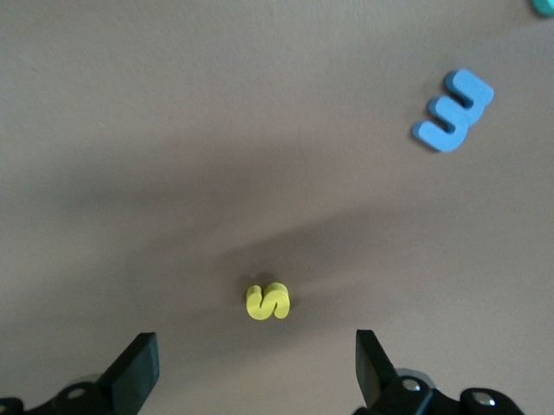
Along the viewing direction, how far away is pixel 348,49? Around 15.4 cm
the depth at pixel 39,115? Around 14.9 cm
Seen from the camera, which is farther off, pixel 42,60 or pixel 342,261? Pixel 342,261
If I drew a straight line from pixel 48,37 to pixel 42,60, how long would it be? Around 1.0 cm
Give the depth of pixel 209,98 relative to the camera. Around 15.5 cm
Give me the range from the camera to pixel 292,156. Around 16.9 cm
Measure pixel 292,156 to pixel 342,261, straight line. Around 6.8 cm
